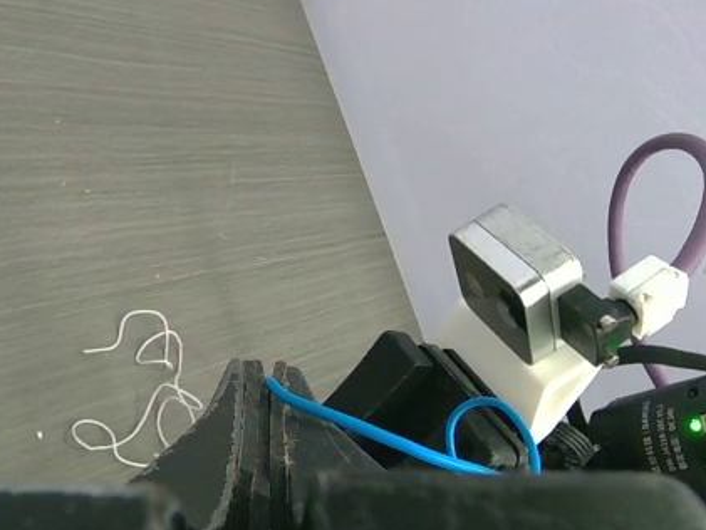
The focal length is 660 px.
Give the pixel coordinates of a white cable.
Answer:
(158, 389)

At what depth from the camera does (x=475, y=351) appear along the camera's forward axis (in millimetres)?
257

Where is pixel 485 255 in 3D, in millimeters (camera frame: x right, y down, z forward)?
(44, -3, 230)

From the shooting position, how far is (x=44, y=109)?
0.525 metres

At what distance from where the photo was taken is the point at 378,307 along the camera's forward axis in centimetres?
79.2

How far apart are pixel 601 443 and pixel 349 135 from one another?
0.664 m

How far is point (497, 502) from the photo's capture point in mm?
34

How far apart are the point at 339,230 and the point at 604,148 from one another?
0.303m

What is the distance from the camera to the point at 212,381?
56.2cm

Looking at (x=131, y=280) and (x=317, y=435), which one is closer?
(x=317, y=435)

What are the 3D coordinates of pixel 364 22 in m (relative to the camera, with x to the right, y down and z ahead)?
(0.014, -0.322, 0.899)

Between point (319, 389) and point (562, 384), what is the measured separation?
448 mm

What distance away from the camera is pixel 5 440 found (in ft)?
1.346

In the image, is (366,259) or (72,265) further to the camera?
(366,259)

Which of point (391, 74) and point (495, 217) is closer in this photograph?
point (495, 217)

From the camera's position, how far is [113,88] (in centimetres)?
59.0

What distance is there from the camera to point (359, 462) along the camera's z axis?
8.7 cm

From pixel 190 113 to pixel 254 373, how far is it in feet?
1.877
